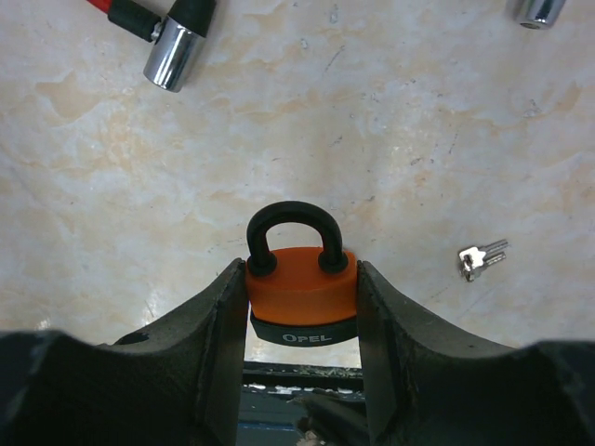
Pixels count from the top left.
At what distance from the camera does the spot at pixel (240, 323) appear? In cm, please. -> I'd estimate 12 cm.
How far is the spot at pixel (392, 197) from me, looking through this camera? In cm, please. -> The camera is 29 cm from the spot at pixel (392, 197).
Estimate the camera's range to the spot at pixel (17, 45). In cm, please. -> About 24 cm.
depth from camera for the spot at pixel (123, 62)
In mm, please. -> Estimated at 240 mm.
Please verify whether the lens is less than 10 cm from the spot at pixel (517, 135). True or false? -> False.
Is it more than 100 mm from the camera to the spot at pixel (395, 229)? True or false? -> True.
